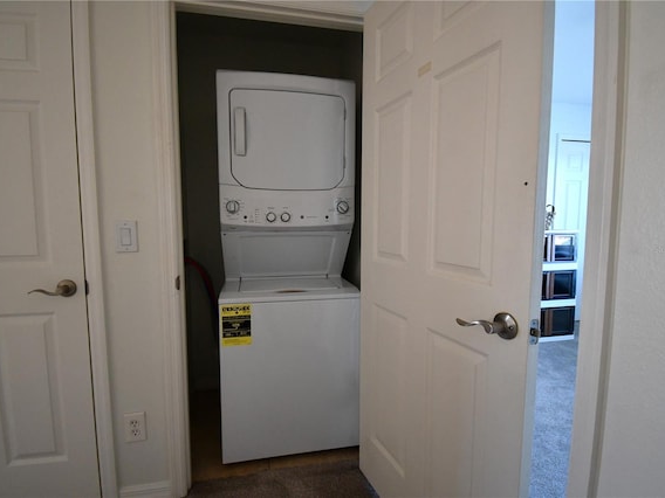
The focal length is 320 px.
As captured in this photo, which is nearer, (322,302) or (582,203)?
(322,302)

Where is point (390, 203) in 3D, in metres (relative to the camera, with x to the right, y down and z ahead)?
(0.21, -0.17, 1.19)

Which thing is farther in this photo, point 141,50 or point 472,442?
point 141,50

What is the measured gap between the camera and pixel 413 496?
110 cm

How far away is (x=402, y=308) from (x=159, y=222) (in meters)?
1.01

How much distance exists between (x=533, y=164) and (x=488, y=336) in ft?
1.37

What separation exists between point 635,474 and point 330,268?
1.46 m

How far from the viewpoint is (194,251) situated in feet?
7.19

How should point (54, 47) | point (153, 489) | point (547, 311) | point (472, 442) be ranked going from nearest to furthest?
point (472, 442)
point (54, 47)
point (153, 489)
point (547, 311)

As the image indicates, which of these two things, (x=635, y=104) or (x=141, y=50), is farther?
(x=141, y=50)

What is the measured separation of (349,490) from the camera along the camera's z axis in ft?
4.74

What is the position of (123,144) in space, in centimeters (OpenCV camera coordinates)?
(-82, -41, 123)

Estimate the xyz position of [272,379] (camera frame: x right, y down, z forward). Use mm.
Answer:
(-292, 629, 1539)

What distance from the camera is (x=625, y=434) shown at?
1.87 feet

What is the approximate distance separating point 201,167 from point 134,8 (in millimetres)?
1047

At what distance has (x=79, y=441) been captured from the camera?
4.15 feet

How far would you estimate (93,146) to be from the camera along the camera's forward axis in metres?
1.19

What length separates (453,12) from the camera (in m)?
0.89

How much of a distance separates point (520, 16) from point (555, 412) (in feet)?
7.54

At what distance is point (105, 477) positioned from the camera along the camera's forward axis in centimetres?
129

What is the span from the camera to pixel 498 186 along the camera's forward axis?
784 millimetres

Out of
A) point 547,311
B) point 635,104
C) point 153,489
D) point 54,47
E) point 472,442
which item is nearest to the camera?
point 635,104

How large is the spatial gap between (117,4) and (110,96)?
339 millimetres
